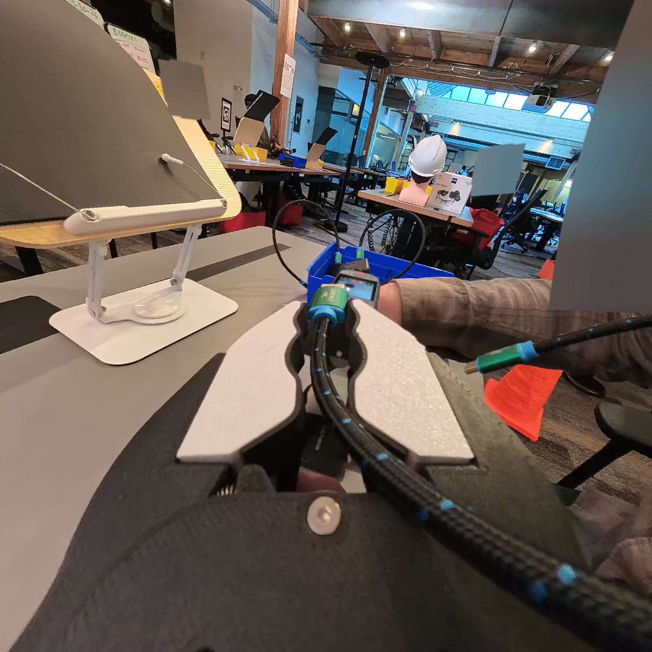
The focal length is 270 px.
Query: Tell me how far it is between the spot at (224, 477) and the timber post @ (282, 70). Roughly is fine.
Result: 510 cm.
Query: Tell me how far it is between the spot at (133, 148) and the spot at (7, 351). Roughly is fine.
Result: 29 cm.
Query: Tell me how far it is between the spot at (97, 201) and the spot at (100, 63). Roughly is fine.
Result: 23 cm.
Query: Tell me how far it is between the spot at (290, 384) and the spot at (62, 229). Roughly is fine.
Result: 33 cm.
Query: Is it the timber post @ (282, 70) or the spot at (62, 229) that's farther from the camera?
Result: The timber post @ (282, 70).
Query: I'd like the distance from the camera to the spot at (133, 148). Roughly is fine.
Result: 35 cm.
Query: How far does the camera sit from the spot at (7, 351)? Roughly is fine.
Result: 33 cm.
